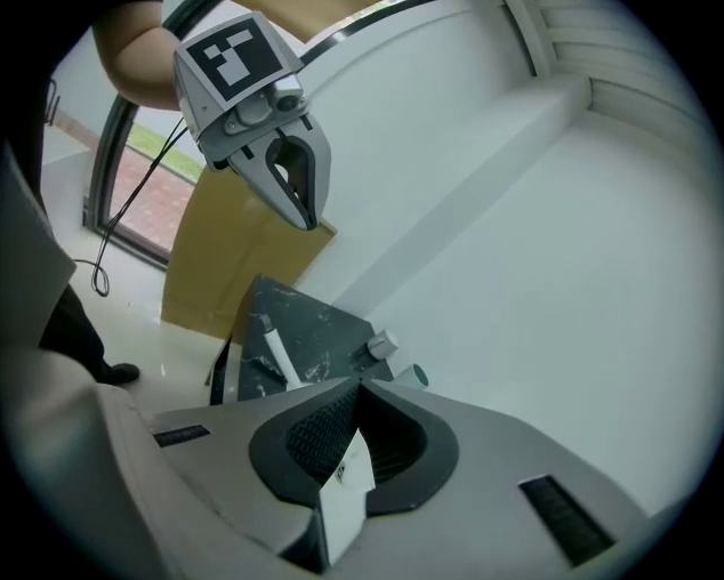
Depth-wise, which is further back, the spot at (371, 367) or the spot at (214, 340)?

That would be the spot at (214, 340).

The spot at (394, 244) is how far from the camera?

About 0.652 m.

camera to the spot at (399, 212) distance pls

Approximately 0.703 m.

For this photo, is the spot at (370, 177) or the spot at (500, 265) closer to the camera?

Going with the spot at (500, 265).

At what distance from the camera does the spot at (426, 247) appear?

Roughly 0.697 m from the viewpoint.

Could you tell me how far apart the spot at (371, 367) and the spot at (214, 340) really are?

Somewhere around 1.724 m.

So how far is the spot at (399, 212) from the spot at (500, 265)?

Estimated: 0.466 m.

